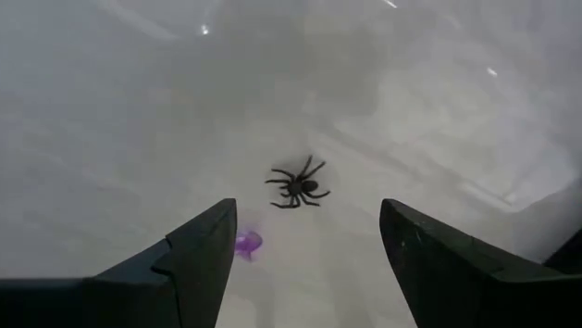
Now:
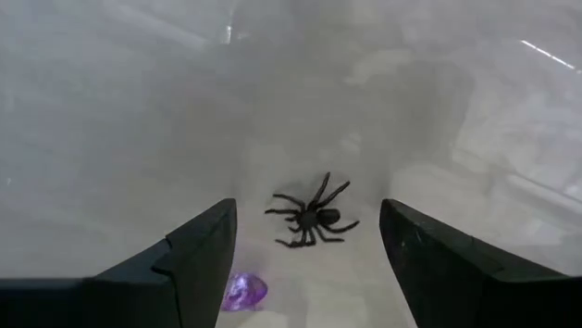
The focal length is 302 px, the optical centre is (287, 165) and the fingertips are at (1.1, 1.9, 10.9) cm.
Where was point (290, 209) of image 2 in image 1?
[284, 179]
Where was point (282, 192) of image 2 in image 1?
[278, 167]
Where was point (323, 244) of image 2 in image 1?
[305, 206]
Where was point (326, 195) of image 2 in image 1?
[309, 170]
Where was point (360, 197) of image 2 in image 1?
[332, 173]
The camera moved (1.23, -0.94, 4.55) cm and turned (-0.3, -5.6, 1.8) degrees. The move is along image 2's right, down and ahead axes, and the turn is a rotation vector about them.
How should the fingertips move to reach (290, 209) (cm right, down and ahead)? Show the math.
In image 1: (284, 179)
Lens distortion: small
Corrected for the turn = (284, 179) rotated by (0.3, 5.6, -1.8) degrees = (314, 177)
Shift in y = 177 − 209 = -32 px
Pixels from centre = 177 − 165 = 12 px
Depth = (focal length × move down − pixels from centre × move ahead) / shift = (302 × (-0.94) − 12 × 4.55) / (-32) = (-283.88 − 54.6) / (-32) = -338.48 / (-32) = 10.6 cm
Right of the camera = (x − centre x) × depth / focal length = (290 − 287) × 10.6 / 302 = 0.1 cm
Down from the camera = (y − centre y) × depth / focal length = (209 − 165) × 10.6 / 302 = 1.5 cm
Offset = (right, down, depth) − fingertips = (0.1, 1.5, 10.6) − (1.1, 1.9, 10.9) = (-1.0, -0.4, -0.3) cm
Between the fingers? yes
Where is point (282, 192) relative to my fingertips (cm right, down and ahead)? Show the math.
In image 1: (278, 167)
Lens distortion: small
Corrected for the turn = (278, 167) rotated by (0.3, 5.6, -1.8) degrees = (308, 165)
Shift in y = 165 − 192 = -27 px
Pixels from centre = 165 − 165 = 0 px
Depth = (focal length × move down − pixels from centre × move ahead) / shift = (302 × (-0.94) − 0 × 4.55) / (-27) = (-283.88 − 0) / (-27) = -283.88 / (-27) = 10.5 cm
Right of the camera = (x − centre x) × depth / focal length = (282 − 287) × 10.5 / 302 = -0.2 cm
Down from the camera = (y − centre y) × depth / focal length = (192 − 165) × 10.5 / 302 = 0.9 cm
Offset = (right, down, depth) − fingertips = (-0.2, 0.9, 10.5) − (1.1, 1.9, 10.9) = (-1.3, -1.0, -0.4) cm
Between the fingers? maybe
